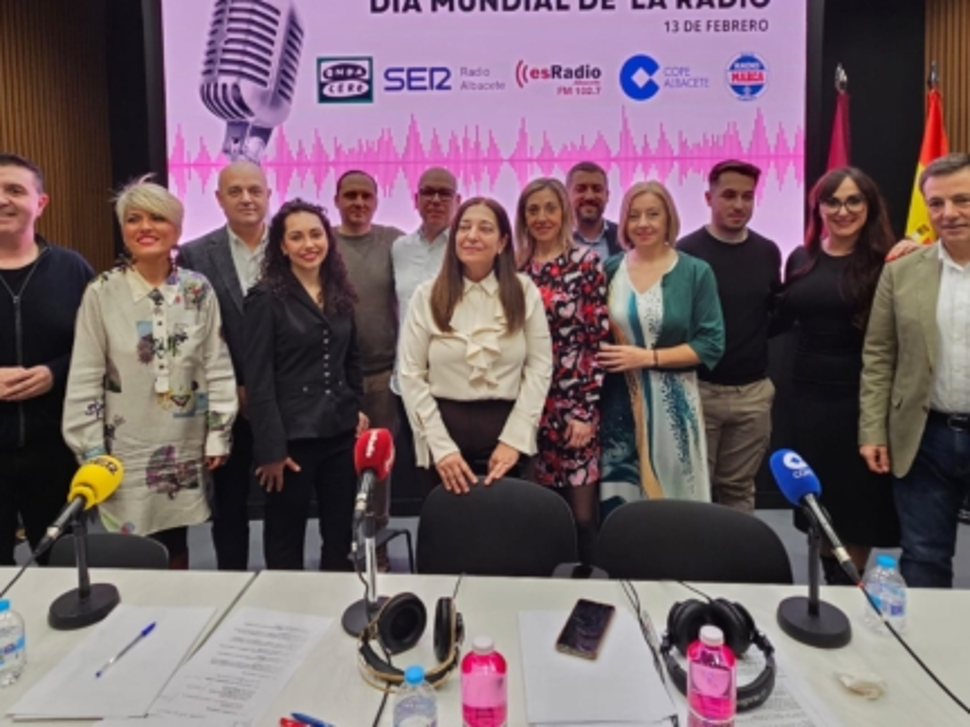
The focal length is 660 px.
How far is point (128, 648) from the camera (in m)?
1.351
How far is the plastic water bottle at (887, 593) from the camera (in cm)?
141.5
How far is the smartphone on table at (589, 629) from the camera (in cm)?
137.8
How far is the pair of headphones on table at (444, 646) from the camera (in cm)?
128.5
